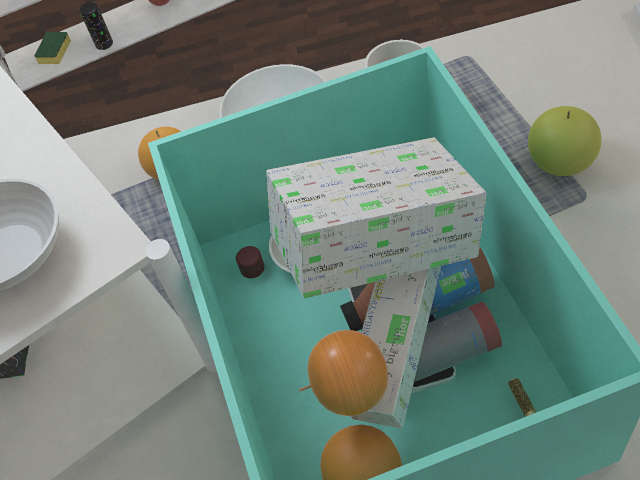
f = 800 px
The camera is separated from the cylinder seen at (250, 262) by 85.5 centimetres.
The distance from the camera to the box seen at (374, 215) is 63.7 centimetres.
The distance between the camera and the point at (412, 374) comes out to 70.1 centimetres.
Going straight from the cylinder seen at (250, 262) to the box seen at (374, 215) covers 25.2 centimetres.
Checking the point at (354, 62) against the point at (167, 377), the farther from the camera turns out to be the point at (354, 62).
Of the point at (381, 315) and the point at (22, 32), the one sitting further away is the point at (22, 32).
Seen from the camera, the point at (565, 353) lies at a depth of 72.4 centimetres.
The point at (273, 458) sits 74.9 centimetres from the camera.
